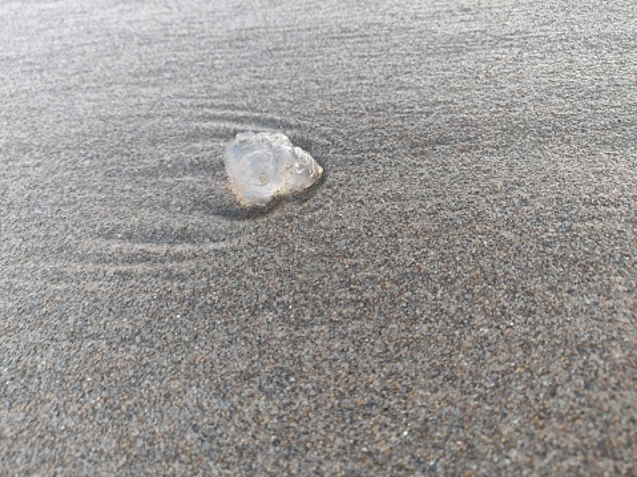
the small pebble in sand depth from viewpoint:
376 millimetres
grip width for the small pebble in sand:
36 millimetres
